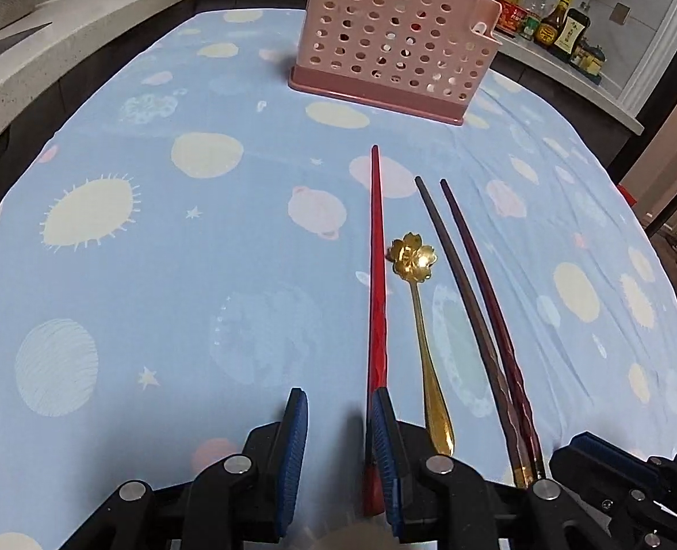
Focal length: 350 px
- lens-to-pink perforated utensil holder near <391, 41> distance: 0.259 m.
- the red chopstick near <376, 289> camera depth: 0.178 m.
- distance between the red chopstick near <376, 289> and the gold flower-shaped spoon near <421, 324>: 0.029 m.
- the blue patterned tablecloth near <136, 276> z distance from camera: 0.152 m.
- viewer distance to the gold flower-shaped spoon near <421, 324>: 0.173 m.
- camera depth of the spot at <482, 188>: 0.264 m.
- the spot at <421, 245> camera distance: 0.193 m.
